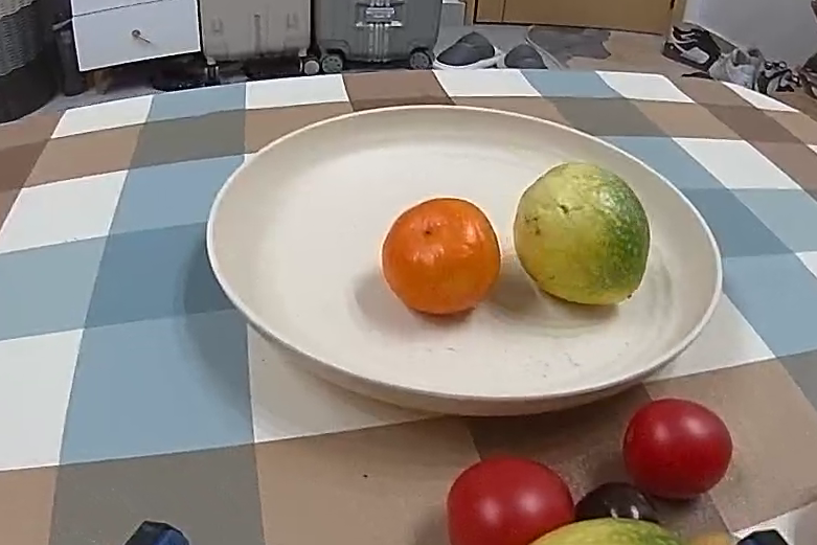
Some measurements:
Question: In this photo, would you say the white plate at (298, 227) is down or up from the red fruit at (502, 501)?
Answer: up

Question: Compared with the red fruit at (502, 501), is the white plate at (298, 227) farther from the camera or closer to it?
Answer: farther

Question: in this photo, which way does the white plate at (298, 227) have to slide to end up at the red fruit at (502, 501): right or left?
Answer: right

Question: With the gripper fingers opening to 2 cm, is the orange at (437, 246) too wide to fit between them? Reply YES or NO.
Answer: YES

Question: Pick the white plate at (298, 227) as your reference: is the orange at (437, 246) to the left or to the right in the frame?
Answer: right

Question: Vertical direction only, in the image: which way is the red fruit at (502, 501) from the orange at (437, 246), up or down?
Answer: down

